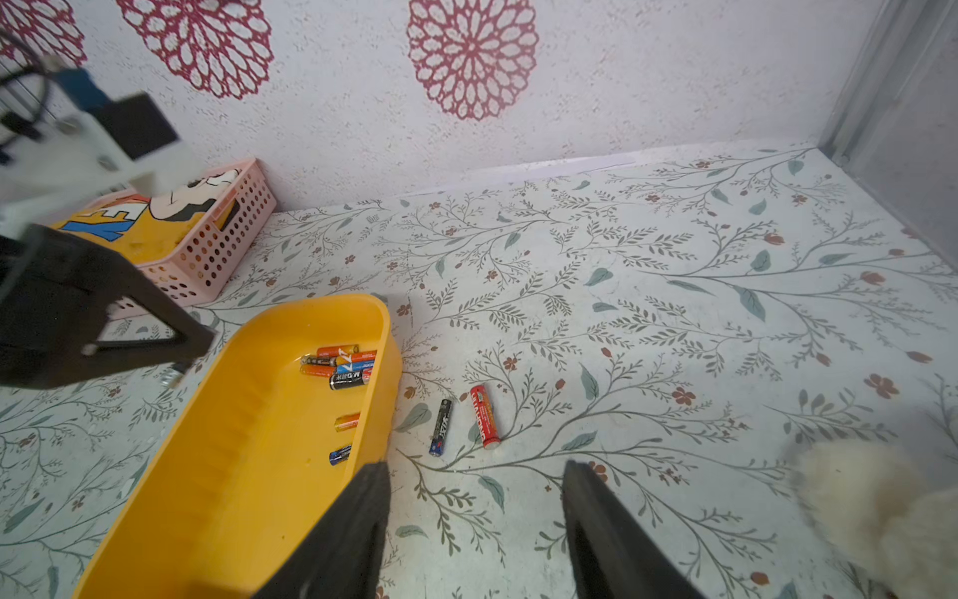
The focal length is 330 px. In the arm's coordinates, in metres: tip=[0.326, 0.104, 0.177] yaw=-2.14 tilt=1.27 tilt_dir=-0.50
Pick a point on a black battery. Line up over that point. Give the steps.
Black battery: at (440, 428)
Going straight down, the gripper lands at: (538, 581)
Offset right in the picture ≈ -0.066 m
Offset up in the picture ≈ 0.093 m
Picture right, in the arm's axes = (cos(yaw), sin(yaw)) = (cos(-2.14), sin(-2.14)) = (-0.539, -0.842)
Picture up, in the arm's axes = (-sin(yaw), cos(yaw)) = (0.842, -0.539)
Move = offset right * picture right + offset up * picture up = -0.066 * (-0.539, -0.842) + 0.093 * (0.842, -0.539) = (0.114, 0.005) m
New position = tip + move = (0.326, 0.104) + (0.114, 0.005) = (0.440, 0.109) m
Distance to move = sqrt(0.114^2 + 0.005^2) = 0.114 m
Lined up already (within 0.02 m)? 0.114 >= 0.02, so no
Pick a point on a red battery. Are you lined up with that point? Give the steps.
Red battery: at (484, 415)
Going straight down, the gripper lands at: (538, 581)
Offset right in the picture ≈ -0.029 m
Offset up in the picture ≈ 0.097 m
Picture right, in the arm's axes = (cos(yaw), sin(yaw)) = (cos(-2.14), sin(-2.14)) = (-0.539, -0.842)
Picture up, in the arm's axes = (-sin(yaw), cos(yaw)) = (0.842, -0.539)
Move = offset right * picture right + offset up * picture up = -0.029 * (-0.539, -0.842) + 0.097 * (0.842, -0.539) = (0.097, -0.028) m
New position = tip + move = (0.326, 0.104) + (0.097, -0.028) = (0.423, 0.076) m
Distance to move = sqrt(0.097^2 + (-0.028)^2) = 0.101 m
Lined up (within 0.02 m)? 0.101 >= 0.02, so no
